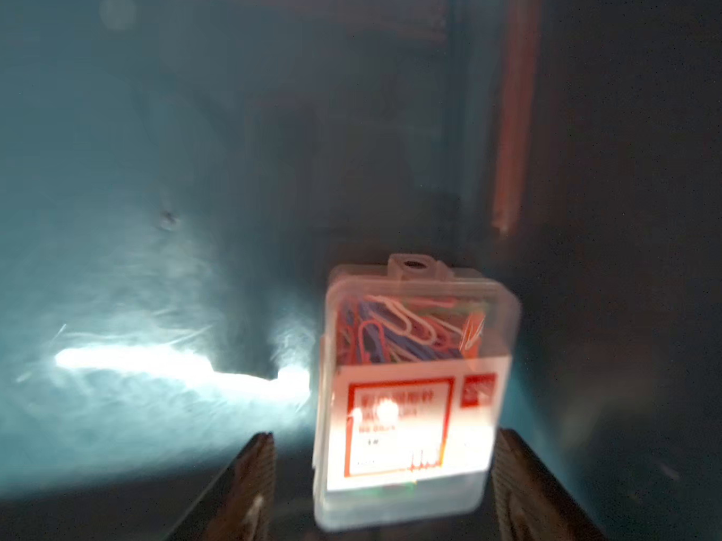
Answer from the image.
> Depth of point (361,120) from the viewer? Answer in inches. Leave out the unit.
3.7
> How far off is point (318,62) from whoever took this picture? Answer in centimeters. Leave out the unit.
8.8
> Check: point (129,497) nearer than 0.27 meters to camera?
Yes
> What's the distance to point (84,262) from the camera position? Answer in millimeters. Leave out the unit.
94
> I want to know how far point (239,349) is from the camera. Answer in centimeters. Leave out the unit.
10.6
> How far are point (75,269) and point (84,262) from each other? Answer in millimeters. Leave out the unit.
3
